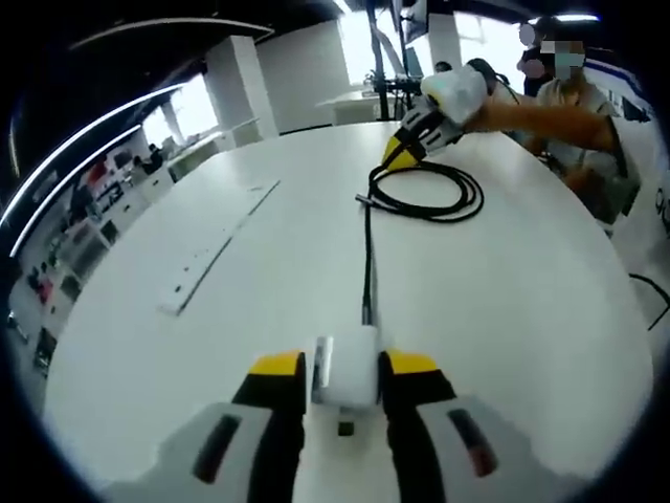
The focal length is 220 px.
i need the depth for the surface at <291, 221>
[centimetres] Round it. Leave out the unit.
28
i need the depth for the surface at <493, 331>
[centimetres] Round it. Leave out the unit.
13
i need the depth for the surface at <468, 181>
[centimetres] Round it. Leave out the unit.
27
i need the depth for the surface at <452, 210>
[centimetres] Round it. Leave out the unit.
23
